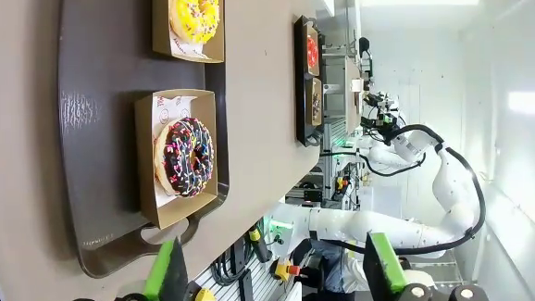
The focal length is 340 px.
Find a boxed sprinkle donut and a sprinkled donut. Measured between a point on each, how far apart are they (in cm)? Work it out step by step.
Boxed sprinkle donut: at (176, 125), depth ≈ 36.1 cm
Sprinkled donut: at (184, 153), depth ≈ 36.5 cm
Offset across the image ≈ 3.2 cm
Depth offset = 36.5 - 36.1 = 0.4 cm
Total distance = √(offset across the image² + depth offset²) = √(3.2² + 0.4²) = 3.2 cm
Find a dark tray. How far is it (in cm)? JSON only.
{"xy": [110, 68], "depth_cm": 30.3}
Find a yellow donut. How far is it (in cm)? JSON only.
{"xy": [194, 18], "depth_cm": 37.5}
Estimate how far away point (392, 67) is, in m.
4.644
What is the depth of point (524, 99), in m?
2.602
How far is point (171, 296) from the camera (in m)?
0.107
